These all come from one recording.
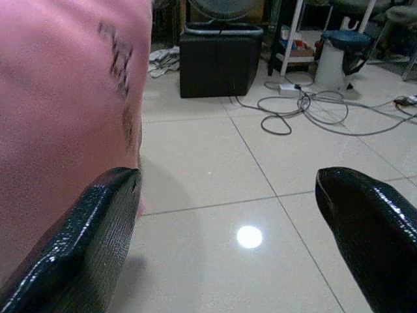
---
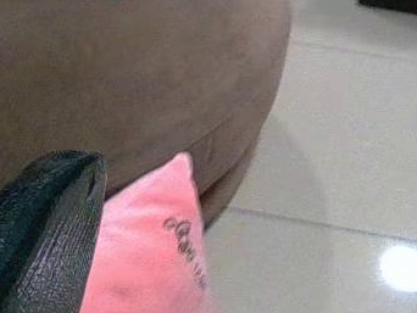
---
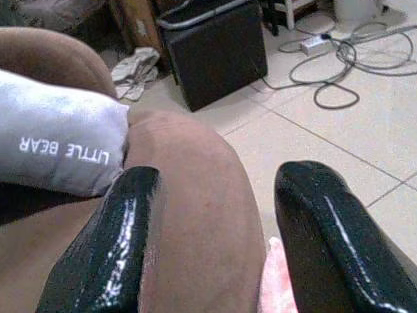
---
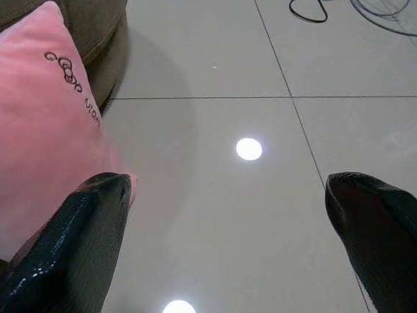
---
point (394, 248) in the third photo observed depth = 7cm.
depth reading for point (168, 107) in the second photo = 58cm.
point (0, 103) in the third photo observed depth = 65cm.
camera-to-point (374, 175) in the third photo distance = 114cm.
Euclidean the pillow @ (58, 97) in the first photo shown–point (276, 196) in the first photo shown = 79cm.
